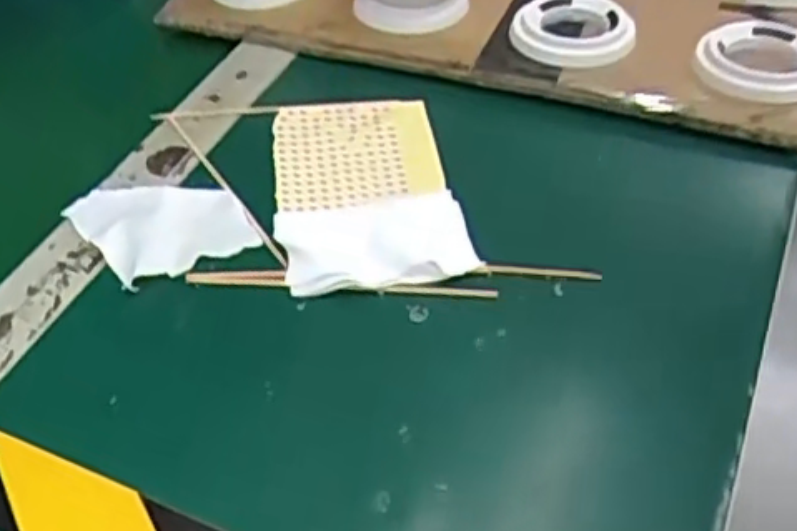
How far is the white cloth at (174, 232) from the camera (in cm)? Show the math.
Edge pixels: (63, 212), (261, 244)
Physical size: about 10.2 cm
Apparent size = sqrt((261 - 63)^2 + (244 - 212)^2) = 201 px
Focal length: about 930 px
Distance from the camera = focal length * physical size / apparent size = 930 * 10.2 / 201 = 47.2 cm
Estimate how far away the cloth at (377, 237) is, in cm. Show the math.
Edge pixels: (278, 243), (465, 219)
Physical size: about 9.2 cm
Apparent size = sqrt((465 - 278)^2 + (243 - 219)^2) = 189 px
Distance from the camera = focal length * physical size / apparent size = 930 * 9.2 / 189 = 45.3 cm
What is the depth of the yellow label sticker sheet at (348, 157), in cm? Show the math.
Edge pixels: (273, 162), (439, 152)
Physical size: about 9.1 cm
Apparent size = sqrt((439 - 273)^2 + (162 - 152)^2) = 166 px
Distance from the camera = focal length * physical size / apparent size = 930 * 9.1 / 166 = 51.0 cm
